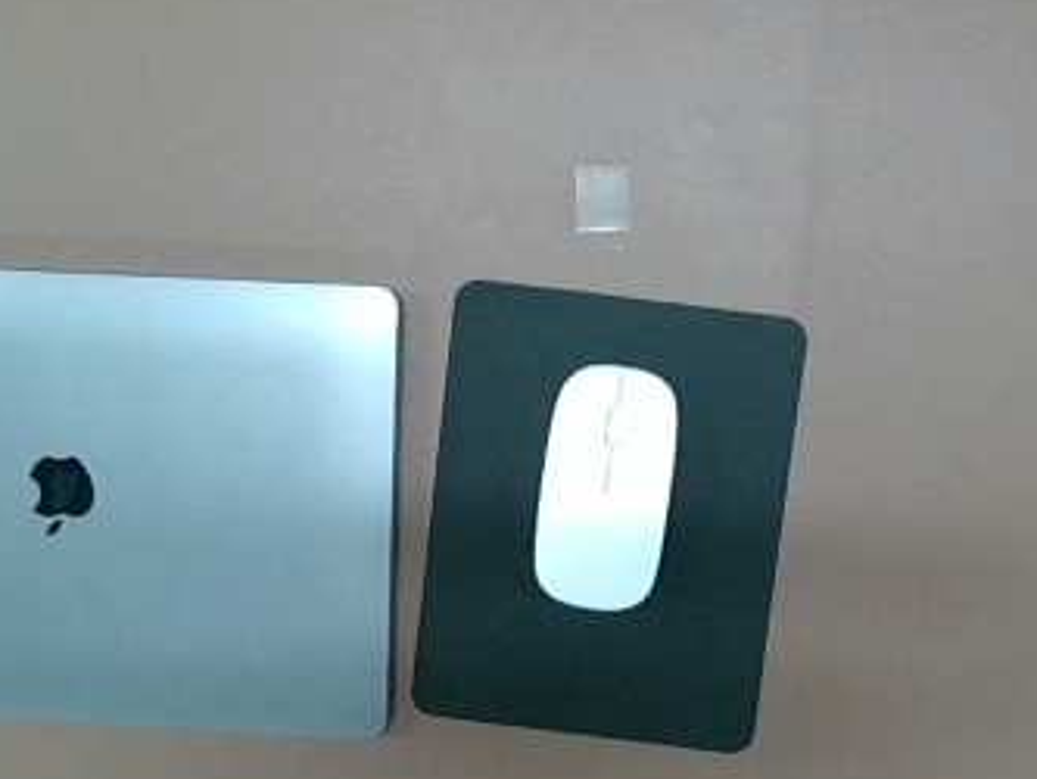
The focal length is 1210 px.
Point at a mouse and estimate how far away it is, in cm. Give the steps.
Position in the image: (608, 447)
Opposite edges: (588, 609), (623, 366)
Apparent size = √((623 − 588)² + (609 − 366)²) = 246 px
True size ≈ 11.6 cm
Distance from the camera = focal length × true size / apparent size = 1210 × 11.6 / 246 = 57.1 cm
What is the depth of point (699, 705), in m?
0.572
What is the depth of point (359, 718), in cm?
56.6
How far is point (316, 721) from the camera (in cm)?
56.7
